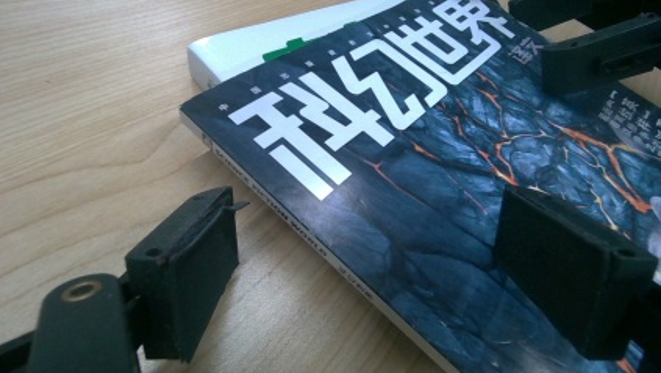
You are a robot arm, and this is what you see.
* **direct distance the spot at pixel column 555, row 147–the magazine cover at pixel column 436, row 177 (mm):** 67
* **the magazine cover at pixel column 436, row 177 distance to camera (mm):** 103
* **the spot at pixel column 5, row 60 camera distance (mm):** 127
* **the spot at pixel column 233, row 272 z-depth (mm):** 101
